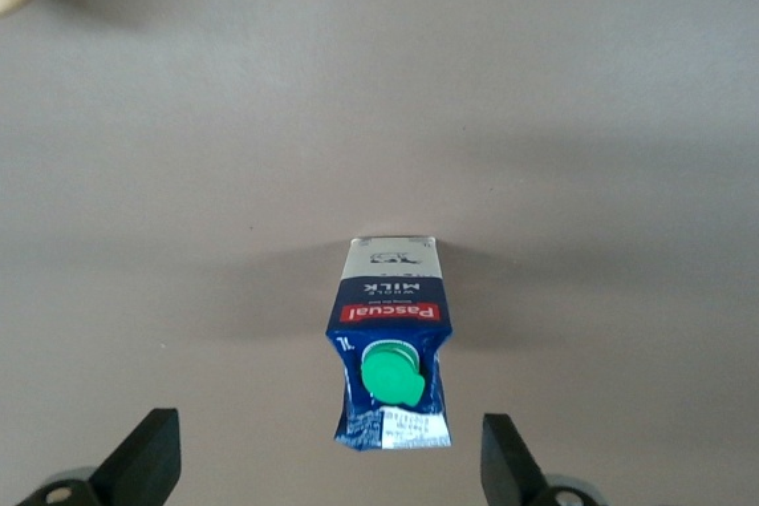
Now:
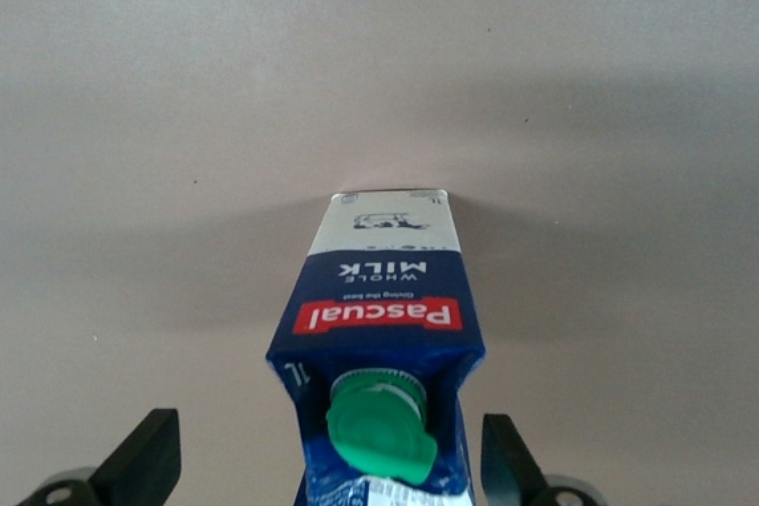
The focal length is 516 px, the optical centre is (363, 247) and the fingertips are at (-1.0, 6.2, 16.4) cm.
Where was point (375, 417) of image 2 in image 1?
[389, 368]
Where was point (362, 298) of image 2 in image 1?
[380, 303]
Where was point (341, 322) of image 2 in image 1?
[368, 315]
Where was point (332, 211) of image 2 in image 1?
[353, 251]
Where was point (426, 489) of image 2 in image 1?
[418, 411]
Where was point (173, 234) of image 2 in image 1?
[230, 266]
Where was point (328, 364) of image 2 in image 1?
[361, 338]
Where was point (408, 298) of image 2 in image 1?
[408, 303]
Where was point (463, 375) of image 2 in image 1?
[439, 344]
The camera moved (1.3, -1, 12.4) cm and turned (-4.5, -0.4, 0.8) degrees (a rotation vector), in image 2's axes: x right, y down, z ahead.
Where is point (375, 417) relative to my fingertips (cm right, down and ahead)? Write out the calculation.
Same point in image 1: (389, 368)
Lens distortion: small
Without the rotation = (389, 368) rotated by (4.5, 0.4, -0.8) degrees = (394, 326)
Disparity in y = 326 - 417 = -91 px
Pixels from centre = 326 - 247 = 79 px
Depth = (focal length * move down - pixels from centre * move ahead) / disparity = (516 * (-1) - 79 * 12.4) / (-91) = (-516 - 979.6) / (-91) = -1495.6 / (-91) = 16.4 cm
Right of the camera = (x - centre x) * depth / focal length = (375 - 363) * 16.4 / 516 = 0.4 cm
Down from the camera = (y - centre y) * depth / focal length = (417 - 247) * 16.4 / 516 = 5.4 cm
From the fingertips = (right, down, depth) - fingertips = (0.4, 5.4, 16.4) - (-1.0, 6.2, 16.4) = (1.4, -0.8, 0.0) cm
If I closed now, would that point be between the fingertips? yes
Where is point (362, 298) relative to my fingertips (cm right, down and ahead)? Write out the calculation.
Same point in image 1: (380, 303)
Lens distortion: small
Without the rotation = (380, 303) rotated by (4.5, 0.4, -0.8) degrees = (384, 262)
Disparity in y = 262 - 298 = -36 px
Pixels from centre = 262 - 247 = 15 px
Depth = (focal length * move down - pixels from centre * move ahead) / disparity = (516 * (-1) - 15 * 12.4) / (-36) = (-516 - 186) / (-36) = -702 / (-36) = 19.5 cm
Right of the camera = (x - centre x) * depth / focal length = (362 - 363) * 19.5 / 516 = 0.0 cm
Down from the camera = (y - centre y) * depth / focal length = (298 - 247) * 19.5 / 516 = 1.9 cm
From the fingertips = (right, down, depth) - fingertips = (0.0, 1.9, 19.5) - (-1.0, 6.2, 16.4) = (1.0, -4.3, 3.1) cm
If I closed now, would that point be between the fingertips? no
